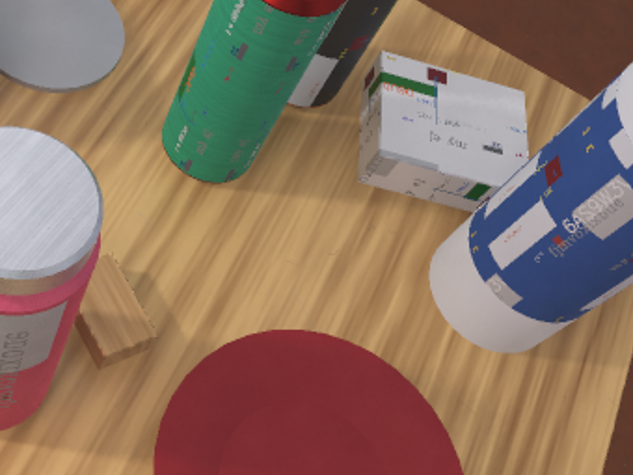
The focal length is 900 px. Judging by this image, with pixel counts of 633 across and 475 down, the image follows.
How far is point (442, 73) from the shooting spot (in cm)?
56.3

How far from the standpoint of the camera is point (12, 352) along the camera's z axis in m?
0.30

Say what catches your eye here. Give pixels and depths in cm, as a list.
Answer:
- coaster (53, 30): 49.9 cm
- box (438, 133): 53.7 cm

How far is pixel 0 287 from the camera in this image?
263mm

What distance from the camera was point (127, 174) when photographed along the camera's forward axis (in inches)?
18.70

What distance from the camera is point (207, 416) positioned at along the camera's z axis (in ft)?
1.35

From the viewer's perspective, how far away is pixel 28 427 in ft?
1.26

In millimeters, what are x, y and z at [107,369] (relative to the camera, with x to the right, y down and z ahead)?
(-98, 62, 414)

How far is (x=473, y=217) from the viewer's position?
0.49m

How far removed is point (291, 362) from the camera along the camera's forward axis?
17.43 inches
